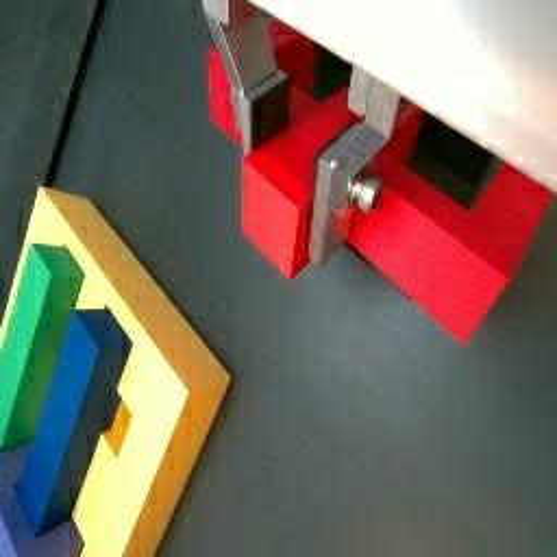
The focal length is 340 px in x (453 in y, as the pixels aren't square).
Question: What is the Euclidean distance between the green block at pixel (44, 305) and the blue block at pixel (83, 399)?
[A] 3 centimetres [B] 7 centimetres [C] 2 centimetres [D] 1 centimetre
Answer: B

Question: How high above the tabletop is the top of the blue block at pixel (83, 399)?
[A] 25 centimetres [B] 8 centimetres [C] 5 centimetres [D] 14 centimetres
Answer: B

